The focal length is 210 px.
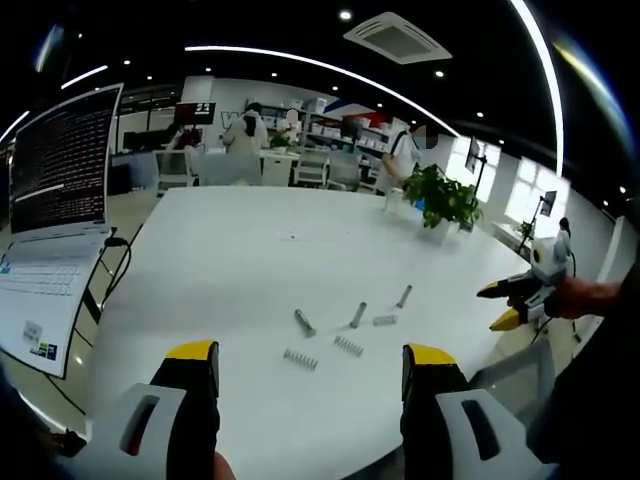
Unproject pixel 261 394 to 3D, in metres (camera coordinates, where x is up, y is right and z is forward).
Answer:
(-0.196, -0.072, 0.231)

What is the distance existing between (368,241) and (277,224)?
32.2cm

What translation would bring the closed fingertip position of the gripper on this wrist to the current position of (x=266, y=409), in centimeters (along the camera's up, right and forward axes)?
(-15.0, -6.6, 9.7)

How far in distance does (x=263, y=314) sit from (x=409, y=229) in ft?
2.72

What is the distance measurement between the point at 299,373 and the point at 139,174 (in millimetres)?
4496

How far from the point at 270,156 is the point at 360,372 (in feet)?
9.72

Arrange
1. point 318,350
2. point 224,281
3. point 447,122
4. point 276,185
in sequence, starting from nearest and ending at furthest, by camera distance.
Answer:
1. point 318,350
2. point 224,281
3. point 276,185
4. point 447,122

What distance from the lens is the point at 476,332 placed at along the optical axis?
15.20 inches

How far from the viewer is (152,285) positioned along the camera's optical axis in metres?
0.34

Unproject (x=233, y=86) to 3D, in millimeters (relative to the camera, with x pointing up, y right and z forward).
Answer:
(4266, -2117, 4016)

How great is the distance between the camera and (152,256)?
0.42 m

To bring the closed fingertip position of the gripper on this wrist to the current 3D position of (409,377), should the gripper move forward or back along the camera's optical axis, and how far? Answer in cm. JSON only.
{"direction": "back", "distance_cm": 3.9}

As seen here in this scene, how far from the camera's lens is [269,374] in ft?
0.86

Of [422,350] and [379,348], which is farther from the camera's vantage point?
[379,348]

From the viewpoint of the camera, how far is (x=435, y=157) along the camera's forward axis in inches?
198.51

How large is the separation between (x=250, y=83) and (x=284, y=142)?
2840 mm

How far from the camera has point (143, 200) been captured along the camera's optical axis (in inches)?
98.86

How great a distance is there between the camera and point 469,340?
362 mm

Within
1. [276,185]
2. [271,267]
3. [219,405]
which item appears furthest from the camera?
[276,185]

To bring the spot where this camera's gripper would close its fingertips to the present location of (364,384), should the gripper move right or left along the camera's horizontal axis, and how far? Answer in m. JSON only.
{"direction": "right", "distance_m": 0.073}

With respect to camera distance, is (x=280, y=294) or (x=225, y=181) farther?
(x=225, y=181)

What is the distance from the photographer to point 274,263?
51.0 centimetres

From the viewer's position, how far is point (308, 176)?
10.048 feet

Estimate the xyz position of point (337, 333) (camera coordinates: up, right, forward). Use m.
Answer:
(-0.150, 0.041, 0.355)

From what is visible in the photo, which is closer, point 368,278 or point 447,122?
point 368,278

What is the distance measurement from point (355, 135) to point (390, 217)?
3.60 m

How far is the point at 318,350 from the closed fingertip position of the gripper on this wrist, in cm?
22.8
